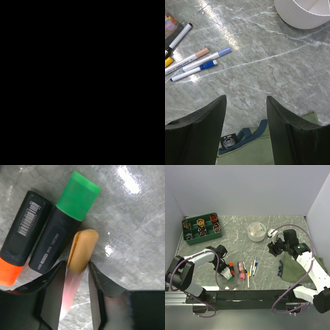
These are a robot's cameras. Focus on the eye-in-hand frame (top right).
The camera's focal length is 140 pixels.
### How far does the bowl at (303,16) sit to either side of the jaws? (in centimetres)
10.2 centimetres right to line up with the bowl at (303,16).

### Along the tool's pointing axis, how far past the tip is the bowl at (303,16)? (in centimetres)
Roughly 17.1 centimetres.

